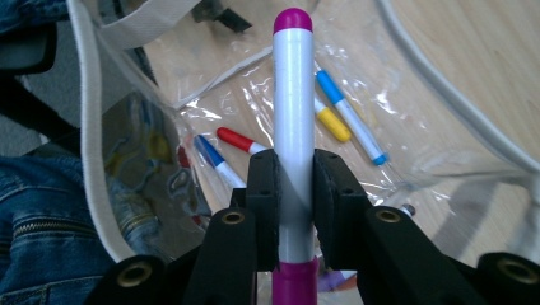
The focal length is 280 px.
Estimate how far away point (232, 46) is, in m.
0.362
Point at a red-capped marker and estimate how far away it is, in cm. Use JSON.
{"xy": [227, 135], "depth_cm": 32.8}
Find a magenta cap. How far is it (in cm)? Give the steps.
Pixel: (294, 276)
Edge pixels: (273, 281), (316, 281)
Size in the image = 316 - 273 = 43 px
Real size ≈ 1.6 cm
Depth = focal length * real size / size in the image = 280 * 1.6 / 43 = 10.4 cm
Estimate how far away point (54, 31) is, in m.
0.346
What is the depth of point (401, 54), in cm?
35.8
